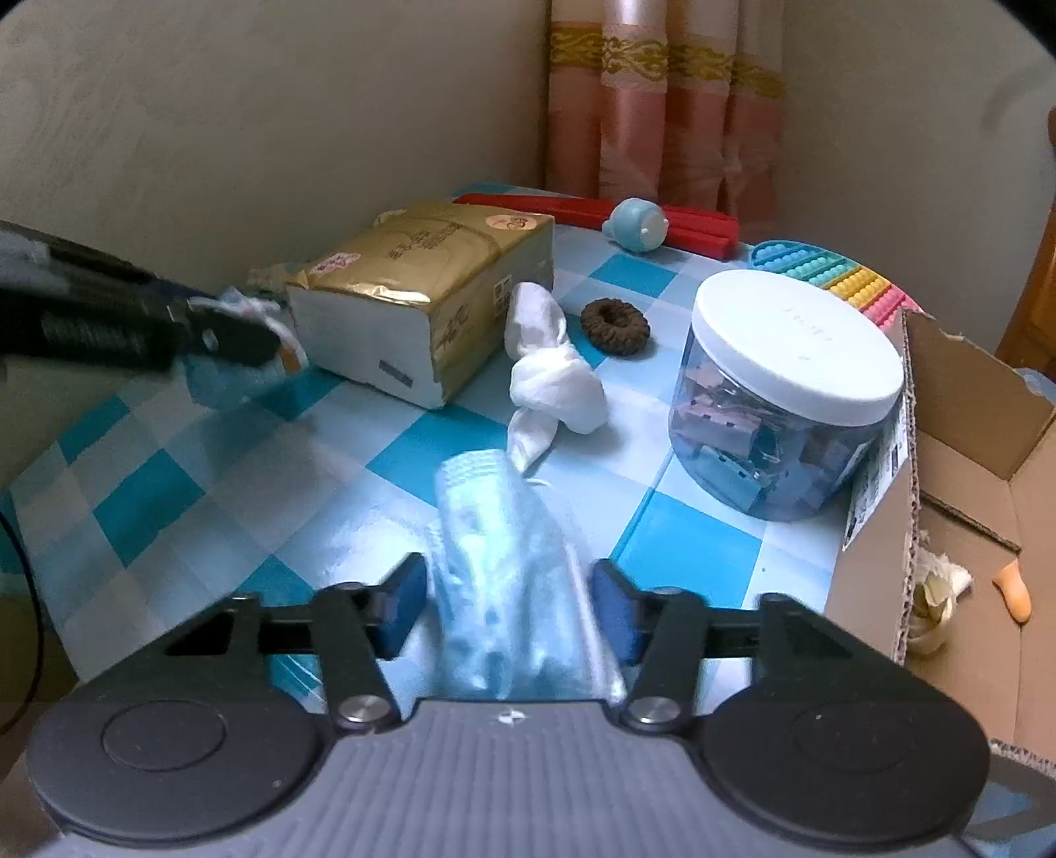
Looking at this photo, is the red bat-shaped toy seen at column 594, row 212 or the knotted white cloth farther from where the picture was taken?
The red bat-shaped toy.

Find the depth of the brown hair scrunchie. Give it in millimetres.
281 mm.

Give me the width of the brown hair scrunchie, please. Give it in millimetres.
40 mm.

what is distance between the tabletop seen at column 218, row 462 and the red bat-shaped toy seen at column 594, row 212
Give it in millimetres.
365 mm.

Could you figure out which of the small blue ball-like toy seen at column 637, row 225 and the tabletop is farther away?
The small blue ball-like toy.

